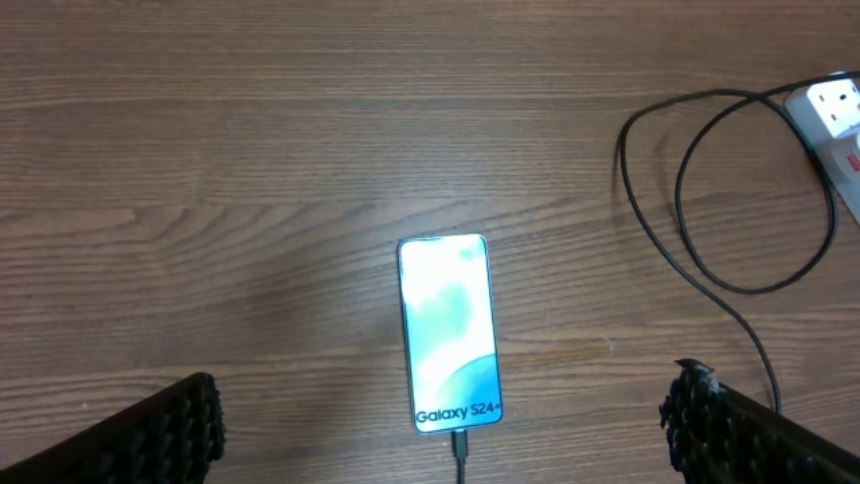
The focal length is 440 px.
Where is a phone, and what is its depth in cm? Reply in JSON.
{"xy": [446, 293], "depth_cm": 36.5}
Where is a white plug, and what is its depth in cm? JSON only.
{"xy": [823, 105], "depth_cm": 42.8}
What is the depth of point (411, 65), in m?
0.390
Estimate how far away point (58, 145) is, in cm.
33.5
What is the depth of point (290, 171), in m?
0.362
